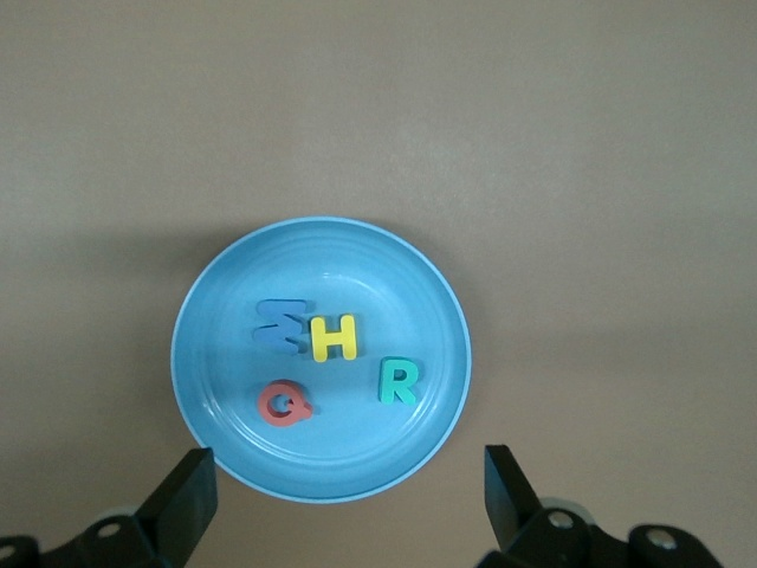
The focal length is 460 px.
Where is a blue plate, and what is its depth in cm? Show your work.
Pixel: (371, 425)
Edges: (172, 359), (470, 359)
Apparent size = 470 - 172 = 298 px
True size ≈ 19.5 cm
Depth = focal length × true size / apparent size = 460 × 19.5 / 298 = 30.1 cm
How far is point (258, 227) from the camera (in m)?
0.311
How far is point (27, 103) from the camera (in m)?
0.290
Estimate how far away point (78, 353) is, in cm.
31.5
